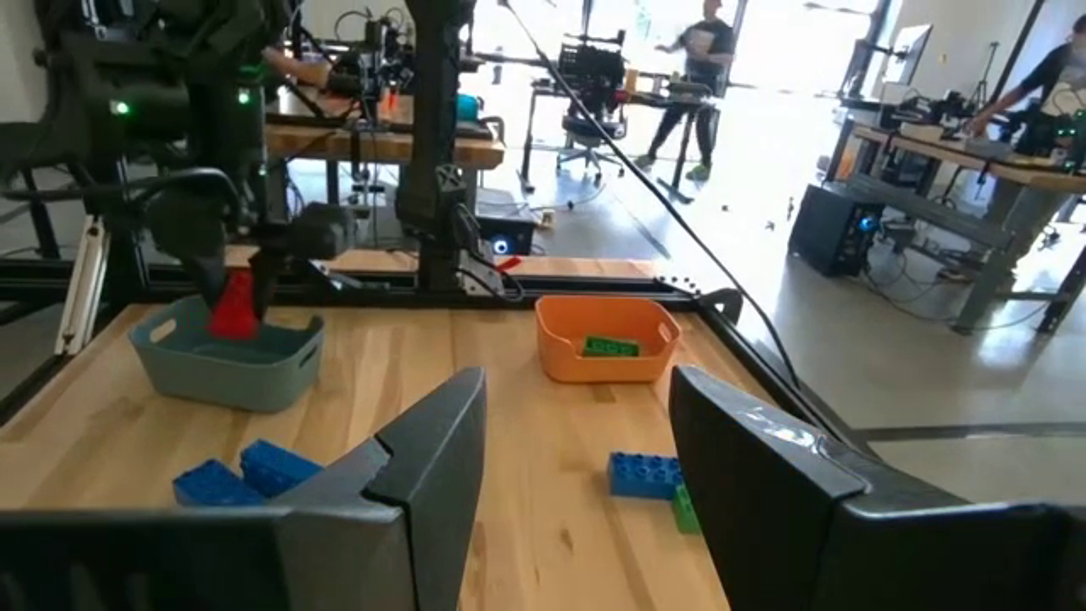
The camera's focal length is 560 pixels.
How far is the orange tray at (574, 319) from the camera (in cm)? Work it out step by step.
Real size ≈ 15.4 cm
Edges: (538, 340), (677, 340)
Size in the image = 677 − 538 = 139 px
Distance from the camera = focal length × real size / size in the image = 560 × 15.4 / 139 = 62.0 cm
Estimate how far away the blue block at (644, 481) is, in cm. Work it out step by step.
Real size ≈ 3.4 cm
Edges: (643, 498), (647, 455)
Size in the image = √((647 − 643)² + (498 − 455)²) = 43 px
Distance from the camera = focal length × real size / size in the image = 560 × 3.4 / 43 = 44.3 cm
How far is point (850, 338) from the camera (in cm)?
258.3
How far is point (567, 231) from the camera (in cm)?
330.9
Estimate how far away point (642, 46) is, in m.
4.02
